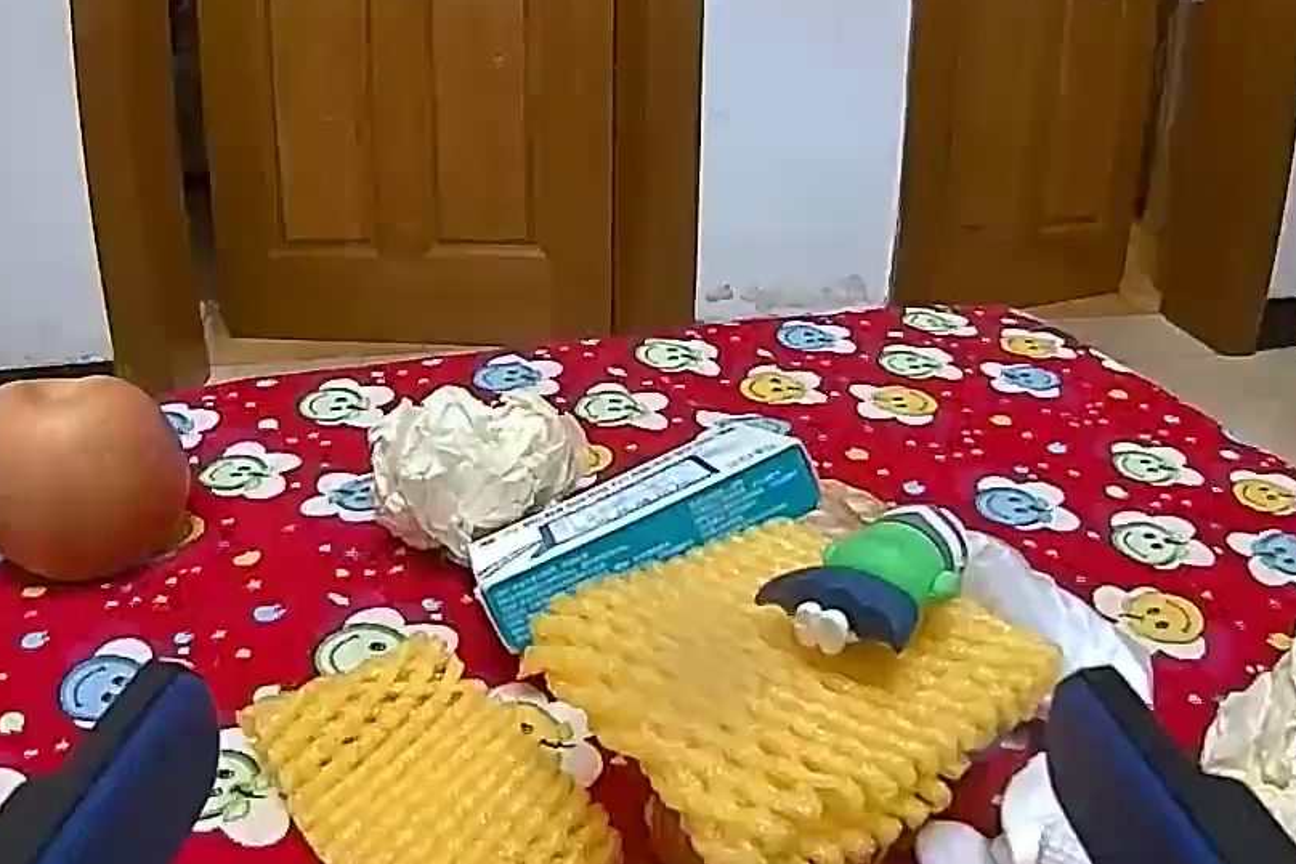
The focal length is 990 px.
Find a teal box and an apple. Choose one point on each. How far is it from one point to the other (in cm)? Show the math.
Teal box: at (653, 518), depth ~ 24.0 cm
Apple: at (76, 475), depth ~ 25.9 cm
Difference in the image plane ~ 17.2 cm
Depth difference = 25.9 - 24.0 = 1.9 cm
Straight-line distance = sqrt(difference in the image plane**2 + depth difference**2) = sqrt(17.2**2 + 1.9**2) = 17.3 cm
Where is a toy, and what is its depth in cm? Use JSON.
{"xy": [873, 582], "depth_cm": 16.9}
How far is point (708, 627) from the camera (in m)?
0.180
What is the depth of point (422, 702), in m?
0.220
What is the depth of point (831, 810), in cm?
13.9
